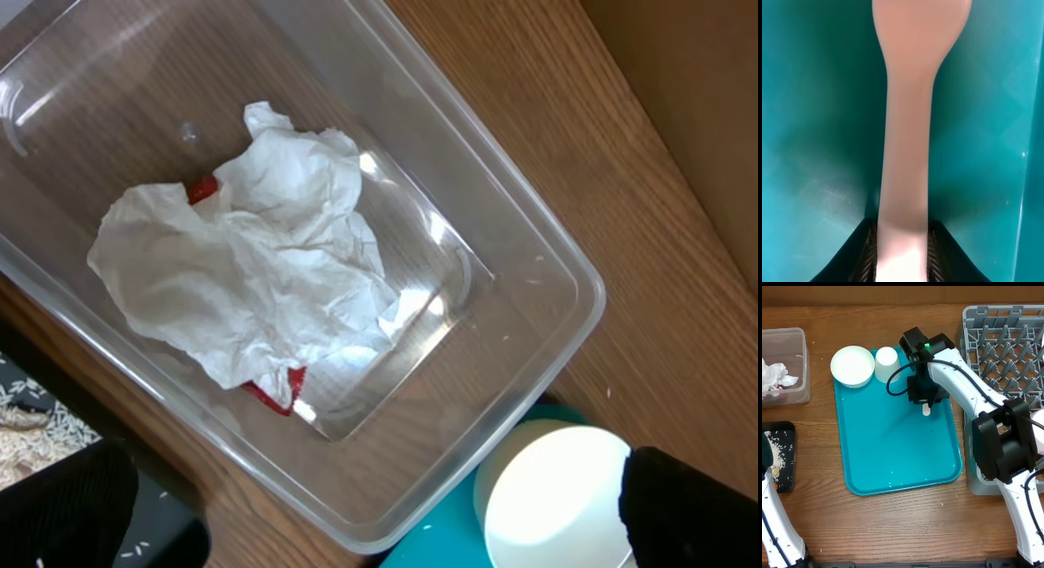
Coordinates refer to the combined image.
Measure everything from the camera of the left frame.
[request] What is the depth gap between the gripper fingertips and the red wrapper @ (x=294, y=382), along the approach direction only? Report lengths in millimetres.
[reply] 155
[request] If the gripper were to line up with the red wrapper @ (x=294, y=382), would it shift left or right?
[reply] left
